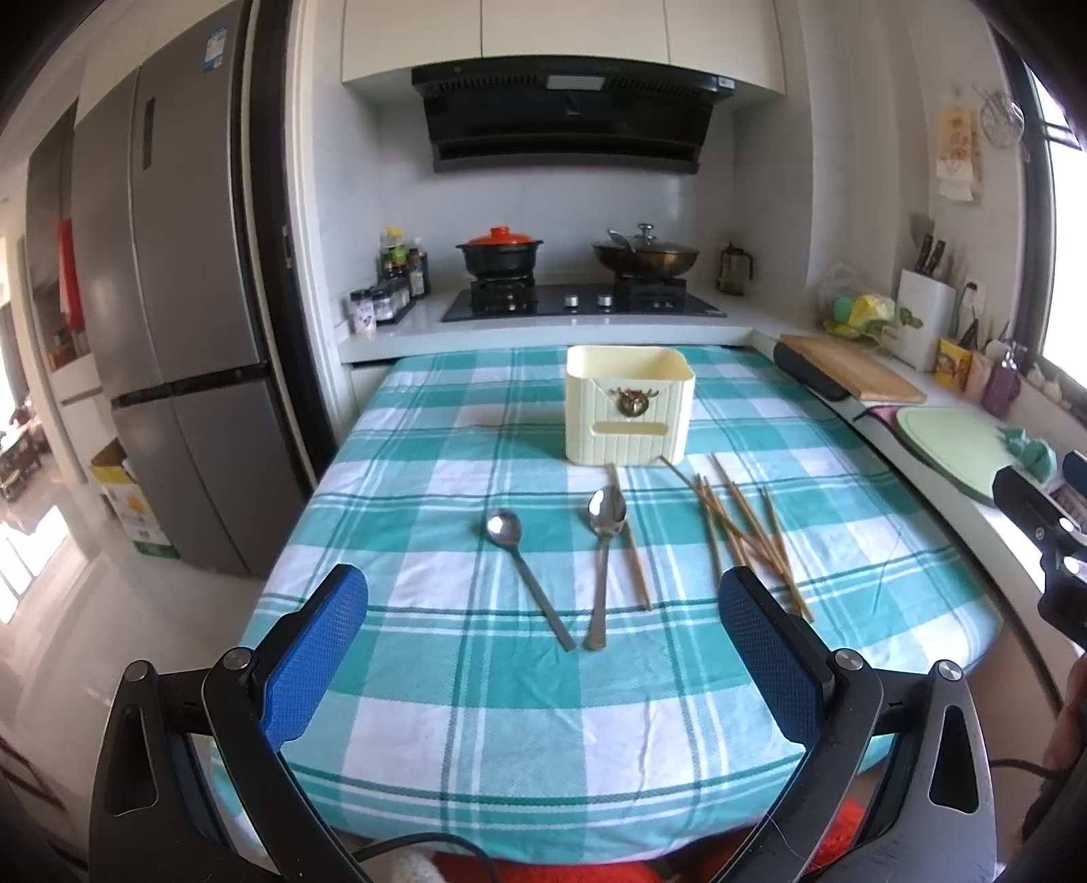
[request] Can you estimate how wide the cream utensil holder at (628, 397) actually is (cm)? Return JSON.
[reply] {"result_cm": 15.7}
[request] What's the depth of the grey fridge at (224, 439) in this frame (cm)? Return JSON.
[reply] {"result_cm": 94.8}
